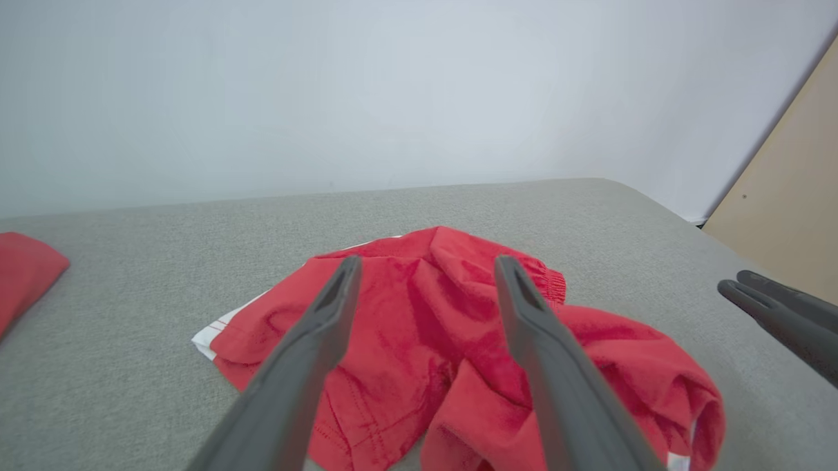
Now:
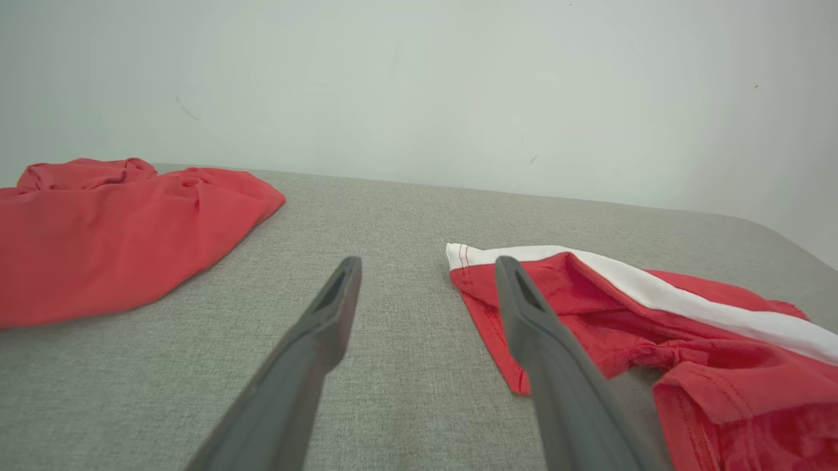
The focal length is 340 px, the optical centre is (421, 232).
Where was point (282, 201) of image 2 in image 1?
[64, 266]
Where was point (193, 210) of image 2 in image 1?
out of view
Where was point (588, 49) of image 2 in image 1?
[439, 25]
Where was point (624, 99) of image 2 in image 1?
[484, 75]
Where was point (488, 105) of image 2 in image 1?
[342, 94]
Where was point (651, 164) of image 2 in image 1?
[518, 136]
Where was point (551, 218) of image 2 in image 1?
[417, 219]
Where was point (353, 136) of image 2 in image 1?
[185, 146]
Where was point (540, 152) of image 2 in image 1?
[410, 138]
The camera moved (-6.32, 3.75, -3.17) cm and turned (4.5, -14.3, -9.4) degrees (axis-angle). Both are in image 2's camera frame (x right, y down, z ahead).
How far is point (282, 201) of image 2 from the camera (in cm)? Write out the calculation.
Same point in image 1: (64, 266)
Lens distortion: too large to triangulate
Depth ≈ 31.9 cm
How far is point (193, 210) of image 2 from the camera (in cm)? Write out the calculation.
Same point in image 1: out of view, so can't triangulate
Depth ≈ 25.0 cm
